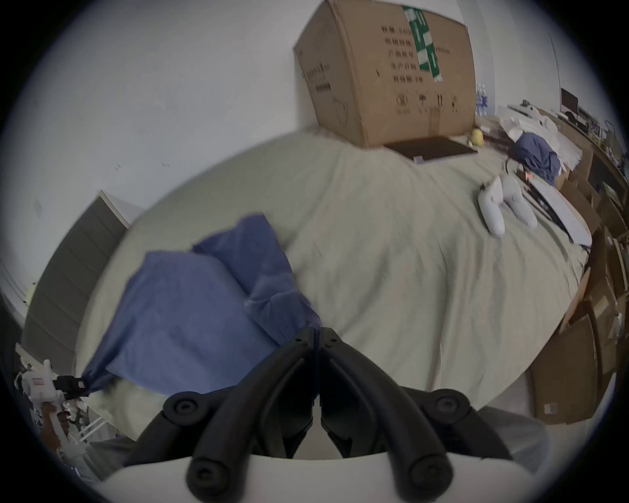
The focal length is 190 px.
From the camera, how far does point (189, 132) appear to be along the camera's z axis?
0.739m

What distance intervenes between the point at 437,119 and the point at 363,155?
1.101 ft

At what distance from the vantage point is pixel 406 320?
0.177m

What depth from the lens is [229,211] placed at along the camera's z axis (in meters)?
0.423

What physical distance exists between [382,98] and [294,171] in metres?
0.334

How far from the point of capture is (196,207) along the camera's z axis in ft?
1.689

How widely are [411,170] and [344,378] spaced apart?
0.423 m

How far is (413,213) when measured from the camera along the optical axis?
27.1 cm

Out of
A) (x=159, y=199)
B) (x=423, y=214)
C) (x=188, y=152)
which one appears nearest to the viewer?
(x=423, y=214)

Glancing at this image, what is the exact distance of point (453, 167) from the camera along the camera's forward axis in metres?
0.334

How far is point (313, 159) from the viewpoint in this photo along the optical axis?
501 mm

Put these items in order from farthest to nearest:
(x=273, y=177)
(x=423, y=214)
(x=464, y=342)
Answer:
(x=273, y=177) > (x=423, y=214) > (x=464, y=342)

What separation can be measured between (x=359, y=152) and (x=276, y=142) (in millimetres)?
484

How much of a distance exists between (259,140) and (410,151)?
2.743ft

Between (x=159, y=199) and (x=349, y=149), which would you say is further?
(x=159, y=199)

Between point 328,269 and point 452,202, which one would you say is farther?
point 452,202

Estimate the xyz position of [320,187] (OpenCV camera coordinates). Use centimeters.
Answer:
(1.3, -13.7, 38.2)

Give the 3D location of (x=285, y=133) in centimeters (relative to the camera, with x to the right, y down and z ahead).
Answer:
(-15.4, -64.0, 86.9)

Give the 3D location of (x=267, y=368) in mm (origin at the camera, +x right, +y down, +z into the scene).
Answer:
(-20, 49, 67)

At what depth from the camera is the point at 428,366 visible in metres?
0.139

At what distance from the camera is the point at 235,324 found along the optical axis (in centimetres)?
20.8

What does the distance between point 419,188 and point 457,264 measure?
17.9cm

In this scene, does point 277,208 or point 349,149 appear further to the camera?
point 349,149
